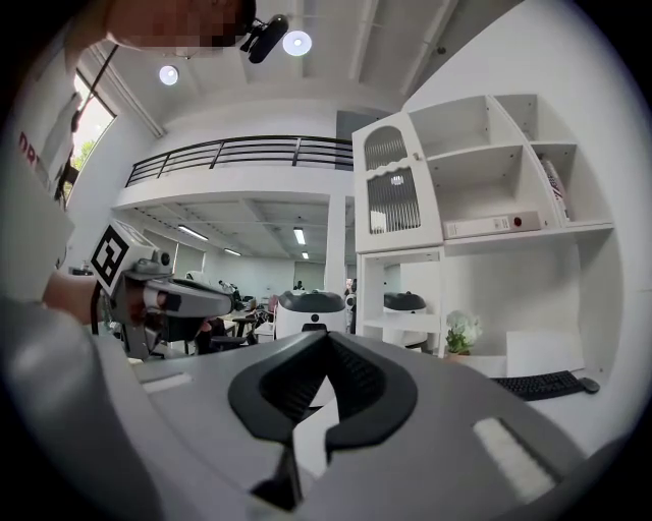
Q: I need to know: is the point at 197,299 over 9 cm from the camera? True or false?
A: true
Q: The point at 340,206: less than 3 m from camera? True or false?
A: true
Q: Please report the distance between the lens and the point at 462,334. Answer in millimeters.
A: around 366 mm
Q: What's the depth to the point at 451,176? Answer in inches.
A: around 19 in
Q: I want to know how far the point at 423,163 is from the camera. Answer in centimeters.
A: around 45 cm
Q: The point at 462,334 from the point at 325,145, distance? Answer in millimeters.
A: around 3201 mm
